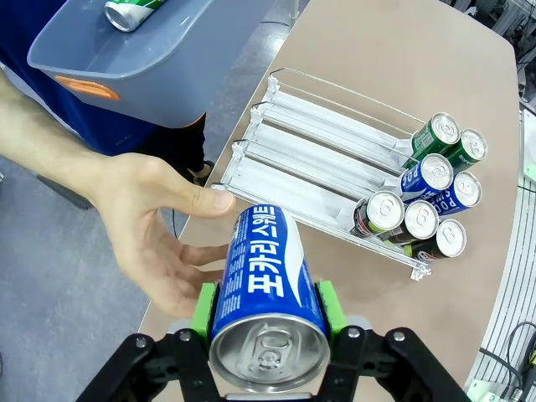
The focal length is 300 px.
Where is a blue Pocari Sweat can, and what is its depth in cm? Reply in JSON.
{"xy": [269, 347], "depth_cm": 10.9}
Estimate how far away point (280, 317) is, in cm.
10.4
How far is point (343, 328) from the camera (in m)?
0.105
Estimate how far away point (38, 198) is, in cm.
141.6
